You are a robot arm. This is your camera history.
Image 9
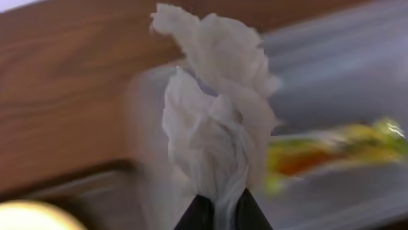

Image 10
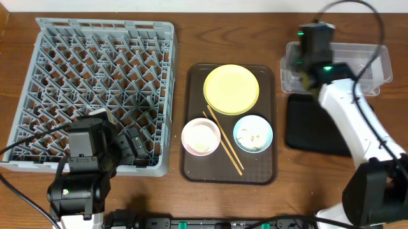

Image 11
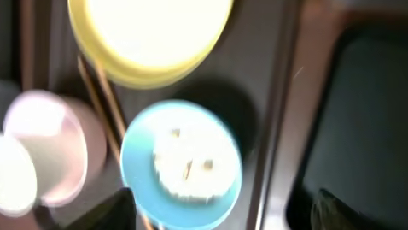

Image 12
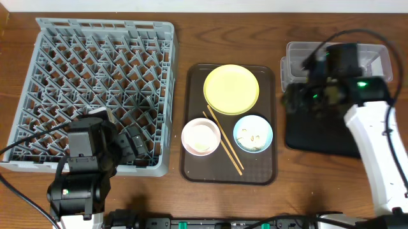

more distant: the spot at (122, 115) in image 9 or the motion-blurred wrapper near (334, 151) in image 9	The spot at (122, 115) in image 9.
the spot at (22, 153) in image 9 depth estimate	0.298 m.
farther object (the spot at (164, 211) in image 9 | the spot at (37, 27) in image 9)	The spot at (37, 27) in image 9.
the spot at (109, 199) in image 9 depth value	0.273 m.
